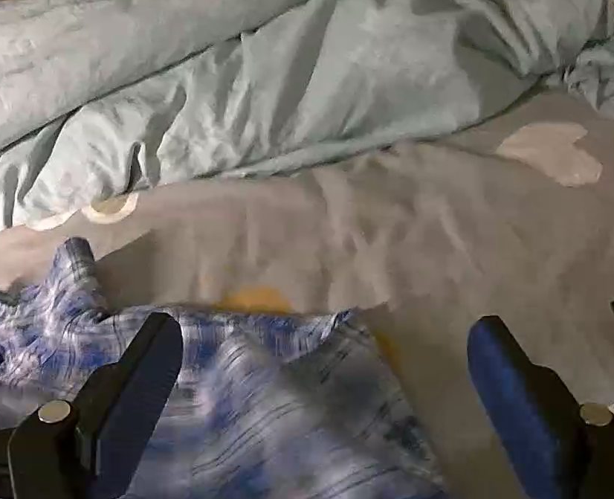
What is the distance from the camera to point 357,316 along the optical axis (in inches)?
10.81

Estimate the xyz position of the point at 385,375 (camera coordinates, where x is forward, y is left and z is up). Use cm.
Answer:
(23.3, -4.1, -6.7)

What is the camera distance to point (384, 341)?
26.4 centimetres

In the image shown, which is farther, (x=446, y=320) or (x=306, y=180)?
(x=306, y=180)

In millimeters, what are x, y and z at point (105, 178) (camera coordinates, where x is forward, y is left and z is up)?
(445, 213, 71)

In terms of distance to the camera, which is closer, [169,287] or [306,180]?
[169,287]

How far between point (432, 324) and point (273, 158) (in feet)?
0.825

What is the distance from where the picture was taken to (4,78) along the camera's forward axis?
41.3cm

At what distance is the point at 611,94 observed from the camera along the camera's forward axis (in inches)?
17.73

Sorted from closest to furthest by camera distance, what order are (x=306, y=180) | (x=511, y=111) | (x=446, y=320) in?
(x=446, y=320)
(x=306, y=180)
(x=511, y=111)

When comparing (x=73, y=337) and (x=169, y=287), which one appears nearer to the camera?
(x=73, y=337)

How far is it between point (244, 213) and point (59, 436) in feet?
1.101

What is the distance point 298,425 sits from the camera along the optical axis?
0.196m

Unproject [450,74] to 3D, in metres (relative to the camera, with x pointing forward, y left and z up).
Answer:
(0.428, -0.148, 0.177)

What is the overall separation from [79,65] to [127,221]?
0.590ft

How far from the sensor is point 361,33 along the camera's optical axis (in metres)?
0.424

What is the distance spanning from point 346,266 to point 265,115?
191mm

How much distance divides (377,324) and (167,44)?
36.1 cm

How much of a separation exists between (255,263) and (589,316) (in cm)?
23.9

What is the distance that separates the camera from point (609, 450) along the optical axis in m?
0.063

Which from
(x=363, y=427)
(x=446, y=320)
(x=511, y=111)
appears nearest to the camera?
(x=363, y=427)

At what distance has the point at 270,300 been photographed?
0.315 m

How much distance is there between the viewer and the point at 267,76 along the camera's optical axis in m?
0.430
